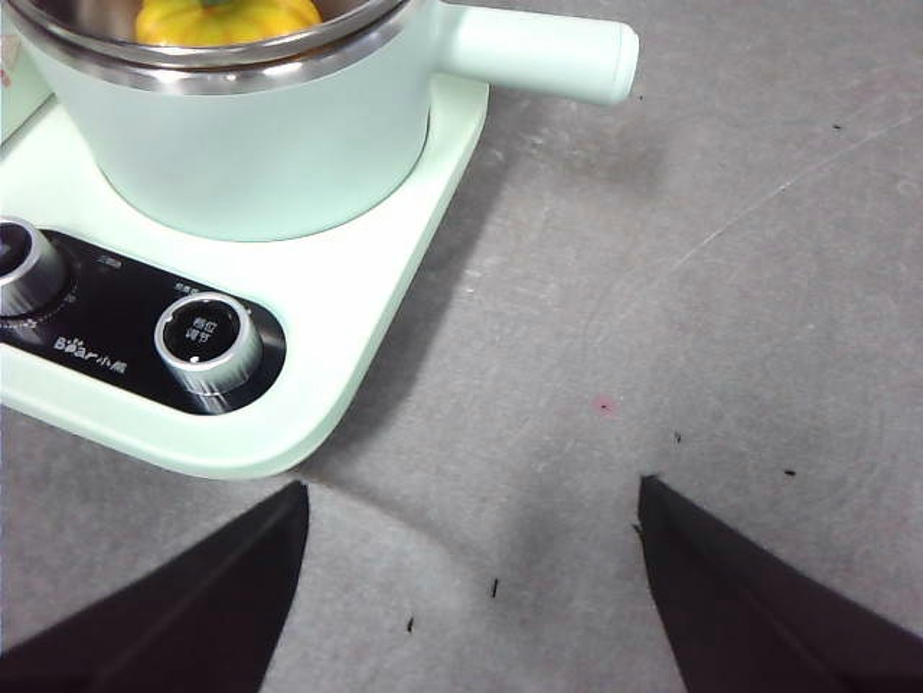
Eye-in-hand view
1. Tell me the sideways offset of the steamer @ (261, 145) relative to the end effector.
Best guess: 7.5 centimeters left.
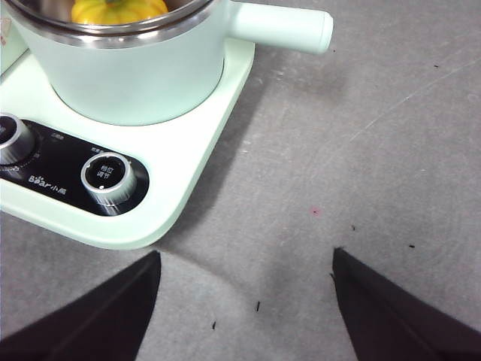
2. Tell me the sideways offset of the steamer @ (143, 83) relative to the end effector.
Best guess: 7.3 centimeters left.
